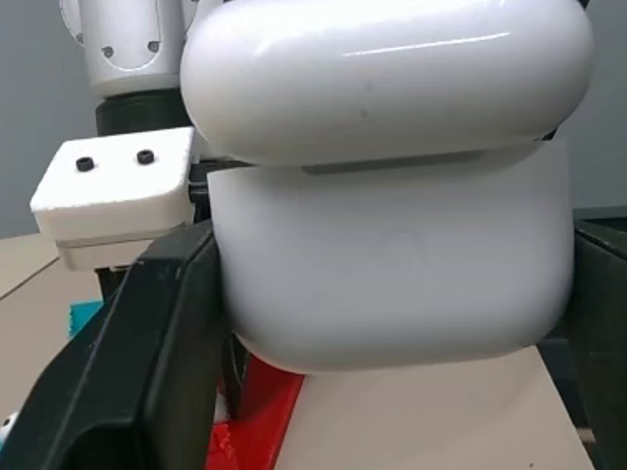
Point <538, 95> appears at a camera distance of seven centimetres.
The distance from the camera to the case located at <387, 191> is eight centimetres.
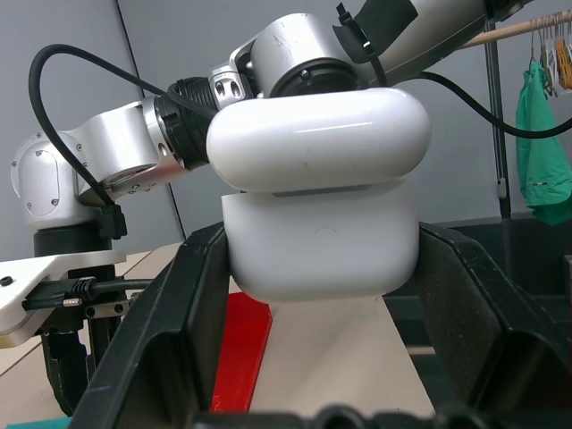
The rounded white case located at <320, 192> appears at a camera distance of nine centimetres.
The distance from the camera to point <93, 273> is twenty-three centimetres.
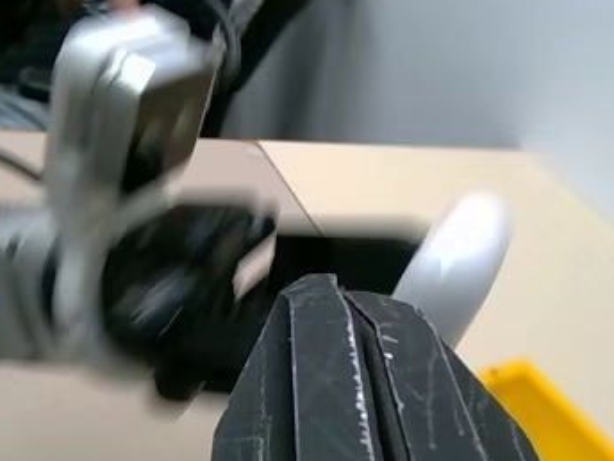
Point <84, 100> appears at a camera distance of twenty centimetres.
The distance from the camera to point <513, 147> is one hundred centimetres.
